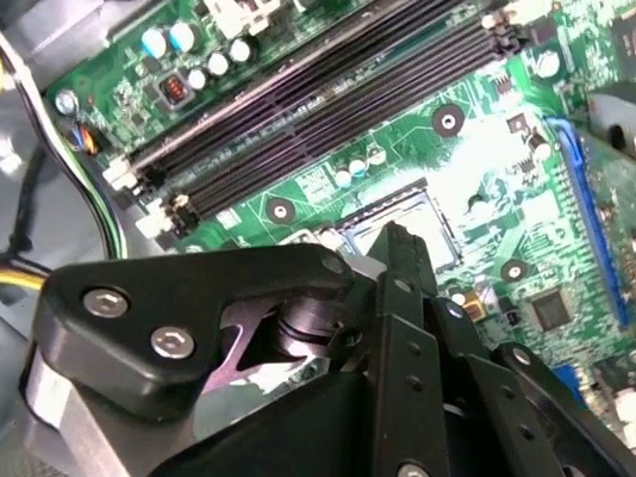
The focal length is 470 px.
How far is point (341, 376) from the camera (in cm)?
8.6
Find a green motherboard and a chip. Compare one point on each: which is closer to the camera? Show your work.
Green motherboard: at (468, 167), depth ≈ 18.5 cm
Chip: at (550, 310), depth ≈ 22.2 cm
Depths: 18.5 < 22.2
Closer: green motherboard
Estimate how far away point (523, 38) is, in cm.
14.7
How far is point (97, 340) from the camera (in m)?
0.066
